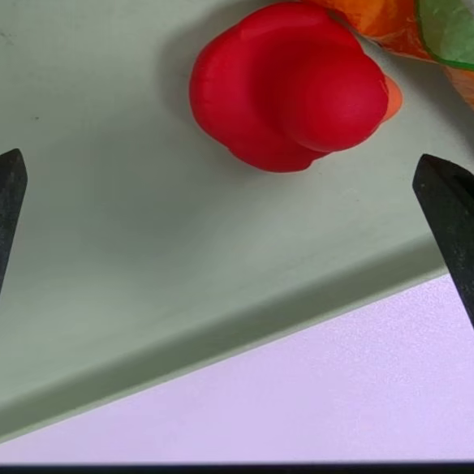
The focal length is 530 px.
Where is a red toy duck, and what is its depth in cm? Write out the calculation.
Position in the image: (288, 88)
Endpoints: (224, 145), (353, 35)
Size in pixels = √((353 − 224)² + (145 − 35)²) = 170 px
Real size ≈ 4.4 cm
Distance from the camera = focal length × real size / size in pixels = 530 × 4.4 / 170 = 13.7 cm
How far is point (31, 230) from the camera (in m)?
0.17
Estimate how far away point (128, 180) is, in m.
0.17
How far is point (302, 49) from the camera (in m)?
0.13
